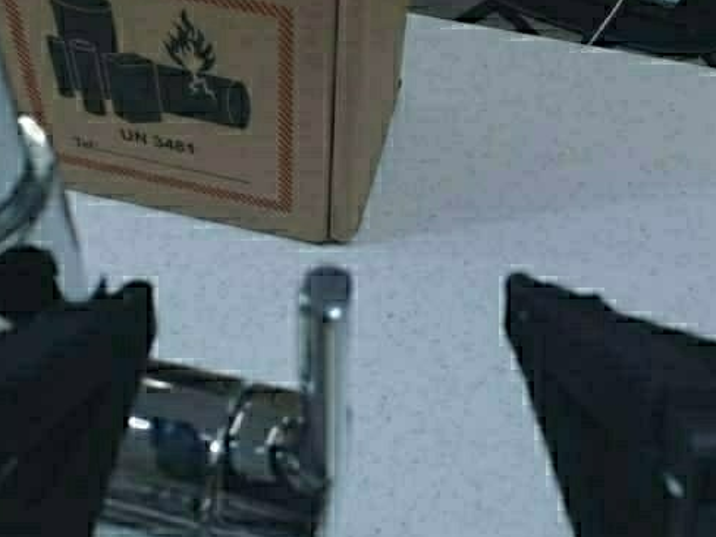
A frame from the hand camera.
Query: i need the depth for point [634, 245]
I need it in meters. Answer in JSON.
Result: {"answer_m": 0.488}
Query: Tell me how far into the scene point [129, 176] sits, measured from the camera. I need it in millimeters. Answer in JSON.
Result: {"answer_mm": 472}
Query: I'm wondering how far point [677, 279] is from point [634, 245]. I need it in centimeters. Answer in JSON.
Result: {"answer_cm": 2.8}
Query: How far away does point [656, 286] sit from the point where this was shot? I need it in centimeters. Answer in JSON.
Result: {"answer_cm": 47.2}
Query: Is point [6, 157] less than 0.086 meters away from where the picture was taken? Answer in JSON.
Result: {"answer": false}
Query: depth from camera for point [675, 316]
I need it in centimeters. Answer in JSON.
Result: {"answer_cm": 46.1}
